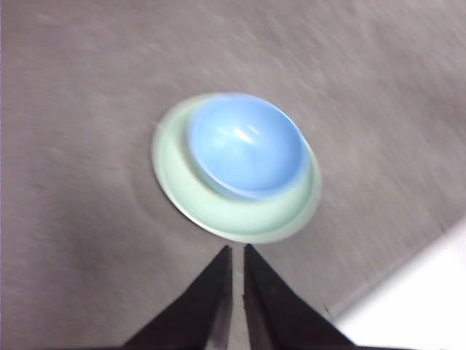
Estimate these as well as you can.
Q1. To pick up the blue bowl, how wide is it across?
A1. roughly 12.8 cm

